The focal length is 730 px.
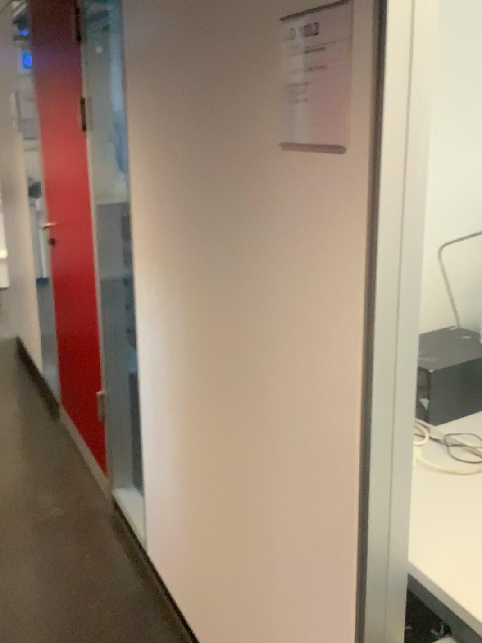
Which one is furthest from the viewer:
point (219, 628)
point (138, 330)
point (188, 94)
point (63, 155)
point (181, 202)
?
point (63, 155)

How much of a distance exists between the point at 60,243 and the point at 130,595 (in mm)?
1441

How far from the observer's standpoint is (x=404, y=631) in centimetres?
132

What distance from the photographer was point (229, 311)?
1581 millimetres

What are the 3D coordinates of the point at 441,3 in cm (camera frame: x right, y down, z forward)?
(66, -105, 237)

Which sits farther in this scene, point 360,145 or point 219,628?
point 219,628

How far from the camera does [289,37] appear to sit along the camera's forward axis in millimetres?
1192

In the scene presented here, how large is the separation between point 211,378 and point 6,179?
291 cm

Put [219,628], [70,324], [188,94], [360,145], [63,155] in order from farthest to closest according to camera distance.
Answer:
[70,324] → [63,155] → [219,628] → [188,94] → [360,145]

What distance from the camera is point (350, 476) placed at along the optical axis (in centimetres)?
122

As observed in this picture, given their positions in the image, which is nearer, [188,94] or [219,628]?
[188,94]

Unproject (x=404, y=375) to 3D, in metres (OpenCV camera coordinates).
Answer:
(0.26, 0.09, 1.18)

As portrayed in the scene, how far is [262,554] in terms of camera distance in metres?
1.58

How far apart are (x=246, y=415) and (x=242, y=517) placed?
256 mm

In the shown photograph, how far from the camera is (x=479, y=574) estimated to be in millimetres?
1336

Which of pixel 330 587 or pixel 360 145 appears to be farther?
pixel 330 587

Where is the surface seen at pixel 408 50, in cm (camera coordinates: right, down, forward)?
(24, -39, 104)

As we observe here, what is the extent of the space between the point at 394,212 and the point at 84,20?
5.76 feet

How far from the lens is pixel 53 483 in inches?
126

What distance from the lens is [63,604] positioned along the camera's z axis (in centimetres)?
240

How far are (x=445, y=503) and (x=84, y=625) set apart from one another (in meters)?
1.30

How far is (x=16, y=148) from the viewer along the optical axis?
3999 millimetres

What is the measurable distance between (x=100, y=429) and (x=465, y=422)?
1.57m
